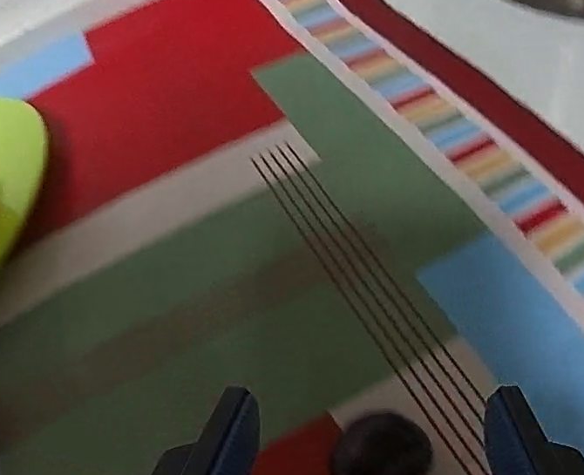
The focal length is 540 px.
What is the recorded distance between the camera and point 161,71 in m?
0.323

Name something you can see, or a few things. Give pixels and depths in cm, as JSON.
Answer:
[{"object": "small dark plum", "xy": [382, 458], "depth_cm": 13.9}]

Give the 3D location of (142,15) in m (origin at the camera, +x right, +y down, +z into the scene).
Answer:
(-0.112, -0.160, 0.357)

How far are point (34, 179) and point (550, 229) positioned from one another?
0.245m

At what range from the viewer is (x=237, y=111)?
28.4cm

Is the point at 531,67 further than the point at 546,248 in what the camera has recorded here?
Yes

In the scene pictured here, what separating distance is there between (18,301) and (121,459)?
10.0 cm

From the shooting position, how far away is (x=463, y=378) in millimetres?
172

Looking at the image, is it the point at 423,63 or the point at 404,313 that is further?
the point at 423,63

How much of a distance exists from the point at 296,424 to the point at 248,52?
23.1 centimetres

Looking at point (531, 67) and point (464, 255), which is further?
point (531, 67)

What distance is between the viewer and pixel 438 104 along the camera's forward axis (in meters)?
0.263

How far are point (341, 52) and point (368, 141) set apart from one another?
0.269ft

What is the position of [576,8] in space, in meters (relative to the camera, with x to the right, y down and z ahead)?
(0.180, -0.153, 0.293)

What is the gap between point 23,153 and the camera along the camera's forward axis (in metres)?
0.274

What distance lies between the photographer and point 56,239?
0.250m

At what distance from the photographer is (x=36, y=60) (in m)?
0.348

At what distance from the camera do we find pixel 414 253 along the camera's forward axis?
0.682 ft
